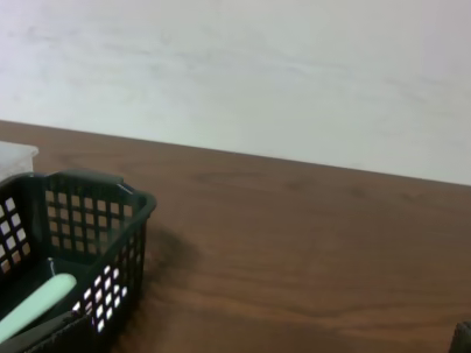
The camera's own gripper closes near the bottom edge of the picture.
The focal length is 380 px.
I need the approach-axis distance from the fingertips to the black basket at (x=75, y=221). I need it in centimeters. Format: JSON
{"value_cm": 22.4}
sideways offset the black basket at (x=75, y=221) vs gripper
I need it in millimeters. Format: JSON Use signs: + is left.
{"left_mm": 173}
